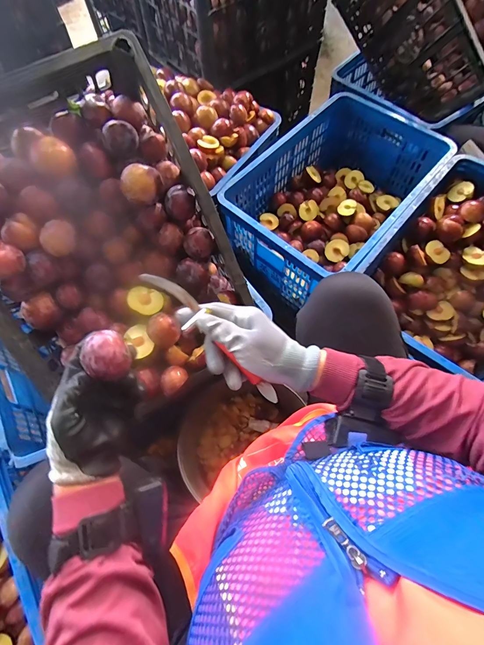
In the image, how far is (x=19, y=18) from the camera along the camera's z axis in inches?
38.44

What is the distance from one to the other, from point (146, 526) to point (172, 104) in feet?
2.904

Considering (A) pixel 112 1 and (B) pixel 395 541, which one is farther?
(A) pixel 112 1

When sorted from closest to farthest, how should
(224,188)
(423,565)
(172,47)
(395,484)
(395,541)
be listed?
(423,565), (395,541), (395,484), (224,188), (172,47)

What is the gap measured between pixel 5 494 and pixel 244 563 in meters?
0.501

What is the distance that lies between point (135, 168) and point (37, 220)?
168mm

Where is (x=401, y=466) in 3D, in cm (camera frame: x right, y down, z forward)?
(13.2, 12.0, 26.8)

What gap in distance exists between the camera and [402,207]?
29.25 inches

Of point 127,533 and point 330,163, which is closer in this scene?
point 127,533

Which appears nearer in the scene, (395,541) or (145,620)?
(395,541)

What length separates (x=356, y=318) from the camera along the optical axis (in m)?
0.496

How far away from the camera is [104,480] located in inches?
13.34

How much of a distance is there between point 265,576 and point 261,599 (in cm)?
1.4

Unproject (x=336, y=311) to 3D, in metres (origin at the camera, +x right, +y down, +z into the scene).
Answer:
(0.150, -0.018, 0.509)

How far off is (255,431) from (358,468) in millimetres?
462

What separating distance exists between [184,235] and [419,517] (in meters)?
0.485

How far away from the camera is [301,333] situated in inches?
21.70

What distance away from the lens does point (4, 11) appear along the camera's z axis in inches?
37.17

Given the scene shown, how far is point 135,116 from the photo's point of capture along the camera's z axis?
505mm

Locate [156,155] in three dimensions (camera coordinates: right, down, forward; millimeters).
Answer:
(-134, -262, 506)

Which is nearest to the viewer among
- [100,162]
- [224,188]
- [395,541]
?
[395,541]

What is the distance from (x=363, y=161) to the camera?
40.84 inches

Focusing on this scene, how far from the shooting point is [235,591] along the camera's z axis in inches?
9.55
